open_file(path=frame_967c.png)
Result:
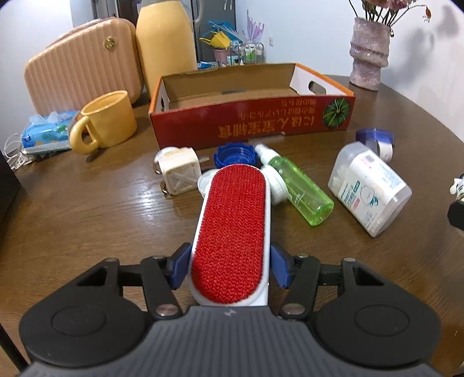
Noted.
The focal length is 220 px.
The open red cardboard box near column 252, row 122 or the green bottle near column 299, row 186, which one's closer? the green bottle
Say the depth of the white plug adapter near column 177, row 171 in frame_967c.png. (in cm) 23.1 centimetres
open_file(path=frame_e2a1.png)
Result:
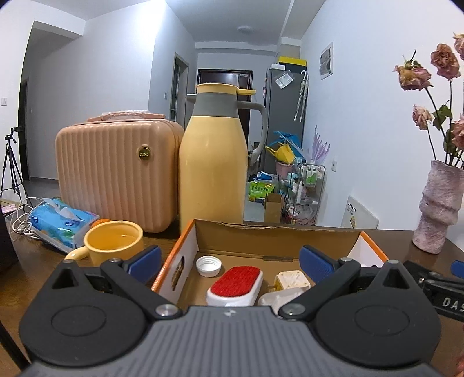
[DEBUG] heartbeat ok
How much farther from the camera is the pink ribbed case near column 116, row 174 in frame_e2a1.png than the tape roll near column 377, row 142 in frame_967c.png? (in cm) 13.8 centimetres
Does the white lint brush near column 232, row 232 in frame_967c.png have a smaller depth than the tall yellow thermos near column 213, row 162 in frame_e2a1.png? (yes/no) yes
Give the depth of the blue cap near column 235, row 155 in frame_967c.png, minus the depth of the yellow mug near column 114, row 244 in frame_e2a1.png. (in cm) -4.8 centimetres
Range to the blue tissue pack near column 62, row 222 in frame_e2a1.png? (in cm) 31.8 centimetres
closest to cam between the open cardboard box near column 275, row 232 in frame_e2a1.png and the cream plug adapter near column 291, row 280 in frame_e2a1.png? the cream plug adapter
